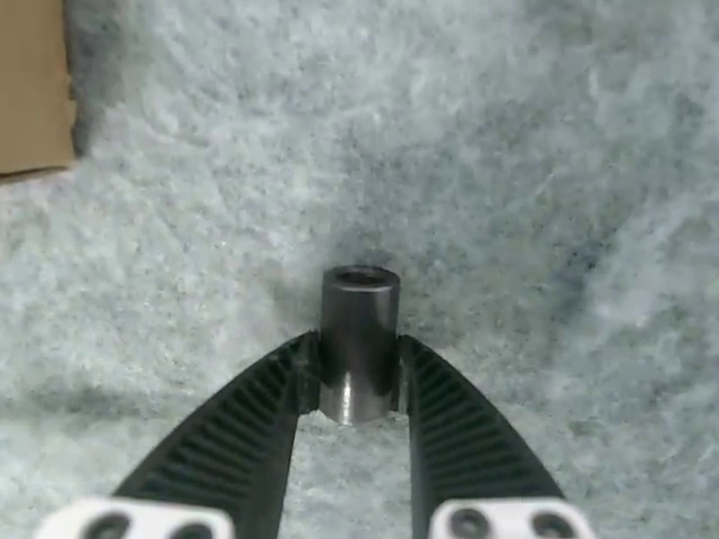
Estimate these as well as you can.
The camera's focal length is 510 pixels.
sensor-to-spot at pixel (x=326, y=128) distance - 11.7 cm
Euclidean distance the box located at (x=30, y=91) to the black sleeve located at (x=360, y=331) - 8.3 cm
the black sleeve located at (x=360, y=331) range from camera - 11.2 cm
